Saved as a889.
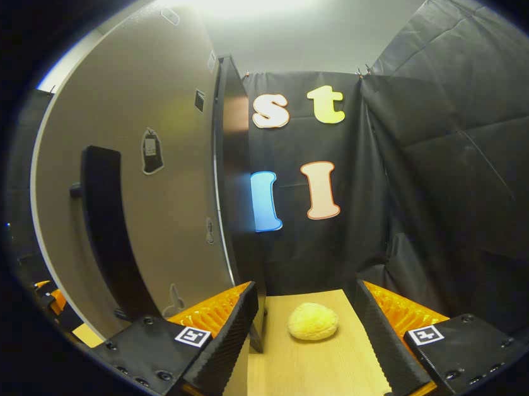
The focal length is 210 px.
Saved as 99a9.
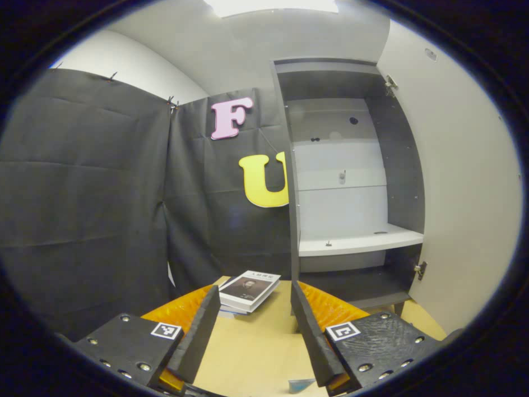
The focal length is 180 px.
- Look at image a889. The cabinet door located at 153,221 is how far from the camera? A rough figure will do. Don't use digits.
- seventeen centimetres
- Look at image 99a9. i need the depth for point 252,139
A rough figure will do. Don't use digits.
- forty-seven centimetres
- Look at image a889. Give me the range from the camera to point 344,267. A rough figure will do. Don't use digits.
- eighty-two centimetres
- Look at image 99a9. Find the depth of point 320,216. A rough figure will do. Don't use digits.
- thirty centimetres
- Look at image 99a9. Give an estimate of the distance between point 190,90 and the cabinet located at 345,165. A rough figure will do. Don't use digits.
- one hundred fifteen centimetres
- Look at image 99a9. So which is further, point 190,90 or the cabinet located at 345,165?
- point 190,90
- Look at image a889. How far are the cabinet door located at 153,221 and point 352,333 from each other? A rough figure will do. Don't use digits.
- sixty-two centimetres
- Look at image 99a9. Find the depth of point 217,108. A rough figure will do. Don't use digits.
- forty-nine centimetres
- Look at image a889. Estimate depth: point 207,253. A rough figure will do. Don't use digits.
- twenty-nine centimetres
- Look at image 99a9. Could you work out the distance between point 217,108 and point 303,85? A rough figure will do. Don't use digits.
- thirty-three centimetres
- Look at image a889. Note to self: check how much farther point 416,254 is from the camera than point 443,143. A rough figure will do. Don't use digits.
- twenty-four centimetres
